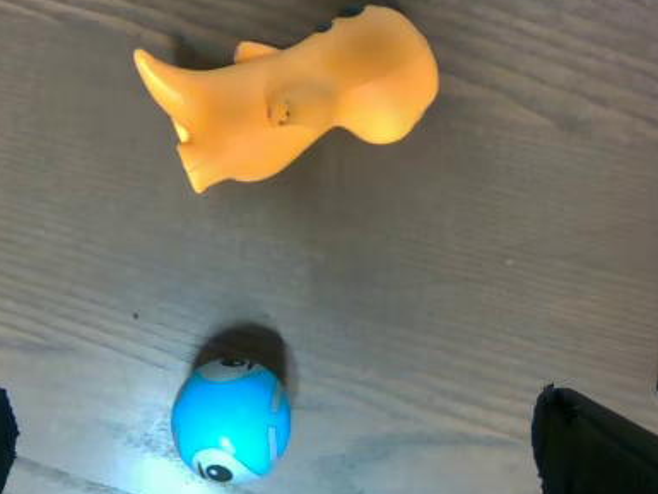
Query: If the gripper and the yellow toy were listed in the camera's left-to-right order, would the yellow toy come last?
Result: Yes
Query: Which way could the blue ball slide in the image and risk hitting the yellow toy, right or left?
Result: Right
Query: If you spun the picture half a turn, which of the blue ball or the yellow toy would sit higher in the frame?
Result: The blue ball
